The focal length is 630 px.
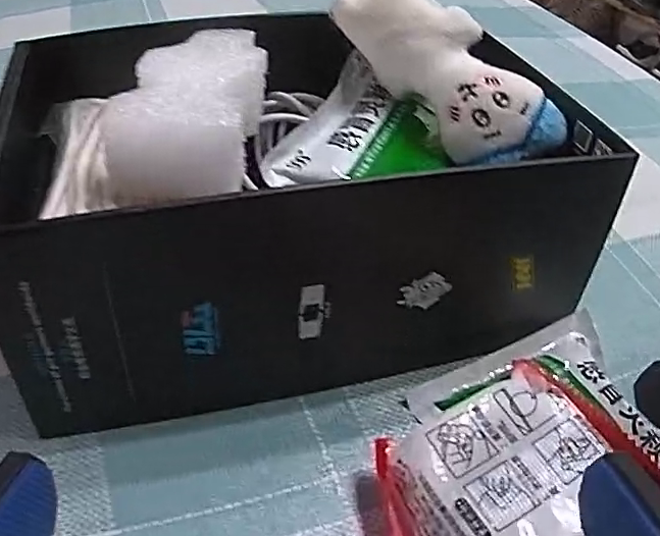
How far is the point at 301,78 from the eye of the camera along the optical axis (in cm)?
23.7

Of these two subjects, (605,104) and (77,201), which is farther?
(605,104)

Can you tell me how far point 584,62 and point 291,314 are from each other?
364 mm

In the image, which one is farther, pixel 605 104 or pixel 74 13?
pixel 74 13

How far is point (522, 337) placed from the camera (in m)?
0.198

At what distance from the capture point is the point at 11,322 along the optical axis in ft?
0.426

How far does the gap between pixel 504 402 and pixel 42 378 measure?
0.115 meters

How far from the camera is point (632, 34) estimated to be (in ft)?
4.834

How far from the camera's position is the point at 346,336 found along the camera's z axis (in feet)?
0.555

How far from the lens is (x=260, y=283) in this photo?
0.480 feet

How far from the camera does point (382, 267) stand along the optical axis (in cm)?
15.6

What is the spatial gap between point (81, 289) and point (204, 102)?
0.198ft

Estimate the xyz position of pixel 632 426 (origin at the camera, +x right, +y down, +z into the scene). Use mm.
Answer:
(86, 44, 158)

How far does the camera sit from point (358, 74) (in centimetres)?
21.1

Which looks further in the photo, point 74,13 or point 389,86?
point 74,13

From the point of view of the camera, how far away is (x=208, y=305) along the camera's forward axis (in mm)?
146

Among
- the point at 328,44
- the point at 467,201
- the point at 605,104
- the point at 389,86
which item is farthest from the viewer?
the point at 605,104

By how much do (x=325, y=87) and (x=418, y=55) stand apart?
0.058 meters

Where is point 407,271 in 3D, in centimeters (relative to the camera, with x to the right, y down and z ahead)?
(2.0, 0.1, 15.9)

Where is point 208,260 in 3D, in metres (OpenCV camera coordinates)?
(-0.027, -0.002, 0.137)

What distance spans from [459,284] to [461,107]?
0.057 m

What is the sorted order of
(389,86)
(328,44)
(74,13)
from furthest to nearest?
(74,13), (328,44), (389,86)

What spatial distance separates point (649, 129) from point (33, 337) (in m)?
0.353
